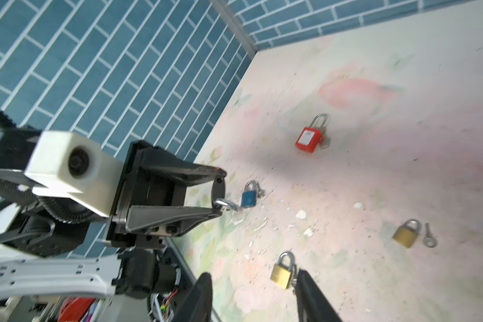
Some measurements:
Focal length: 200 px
Question: Turn this photo 90° to the right: does the blue padlock located at column 252, row 191 end up above or below the small key located at column 430, row 242? Answer in JSON.
Answer: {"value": "above"}

Question: If this photo were flipped horizontally, left to right, would the small brass padlock located at column 406, row 233 be on the left or right side of the blue padlock located at column 252, row 191? Answer in JSON.
Answer: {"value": "left"}

Question: To move the small brass padlock located at column 406, row 233 farther from the middle of the picture, which way would it have to go, right or left? Answer in JSON.
Answer: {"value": "right"}

Question: A shout from the camera bounces off each object. Which of the blue padlock located at column 252, row 191 or the small key located at column 430, row 242 sends its echo back quicker? Answer in JSON.
Answer: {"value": "the small key"}

Question: If this were one lens of a stereo pair, which would show the larger disparity between left and right images: the blue padlock located at column 252, row 191 or the small brass padlock located at column 406, row 233? Answer in JSON.
Answer: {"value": "the small brass padlock"}

